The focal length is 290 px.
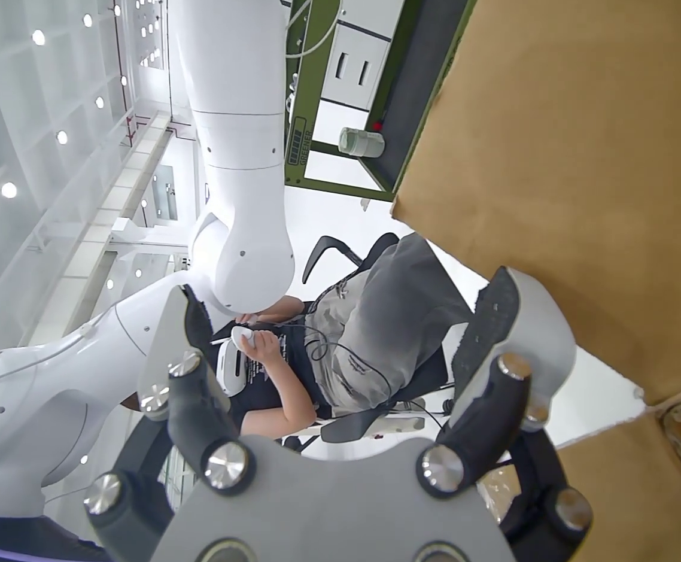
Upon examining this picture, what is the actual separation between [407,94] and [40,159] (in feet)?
18.970

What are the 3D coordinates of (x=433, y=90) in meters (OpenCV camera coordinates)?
(0.209, -0.435, 0.614)

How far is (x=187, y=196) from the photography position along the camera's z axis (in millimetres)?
5648

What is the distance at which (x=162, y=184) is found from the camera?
552.2 cm

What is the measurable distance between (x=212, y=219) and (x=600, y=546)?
0.334 m

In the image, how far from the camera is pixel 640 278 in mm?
81

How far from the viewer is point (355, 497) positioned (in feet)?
0.175

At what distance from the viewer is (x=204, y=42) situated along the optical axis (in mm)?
173

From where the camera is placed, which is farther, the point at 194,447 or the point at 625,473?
the point at 625,473

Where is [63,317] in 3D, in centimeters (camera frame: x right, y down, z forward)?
(-366.1, 48.8, 363.1)

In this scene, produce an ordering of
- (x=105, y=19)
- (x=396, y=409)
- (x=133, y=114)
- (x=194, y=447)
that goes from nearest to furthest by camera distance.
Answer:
(x=194, y=447) < (x=396, y=409) < (x=105, y=19) < (x=133, y=114)

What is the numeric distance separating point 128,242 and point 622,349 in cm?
597.8

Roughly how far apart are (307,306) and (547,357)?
895 mm

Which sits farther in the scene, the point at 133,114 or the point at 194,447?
the point at 133,114

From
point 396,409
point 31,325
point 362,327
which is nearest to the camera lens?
point 362,327

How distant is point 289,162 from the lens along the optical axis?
0.660m

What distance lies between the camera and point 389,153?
873 millimetres

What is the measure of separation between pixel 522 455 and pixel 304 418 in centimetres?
80.0

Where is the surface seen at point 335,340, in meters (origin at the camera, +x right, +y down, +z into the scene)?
(-0.019, 0.156, 0.755)

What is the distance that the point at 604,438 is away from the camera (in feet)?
0.326

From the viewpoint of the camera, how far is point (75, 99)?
169.05 inches

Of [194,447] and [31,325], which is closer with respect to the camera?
[194,447]

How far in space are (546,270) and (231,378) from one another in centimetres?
84.2
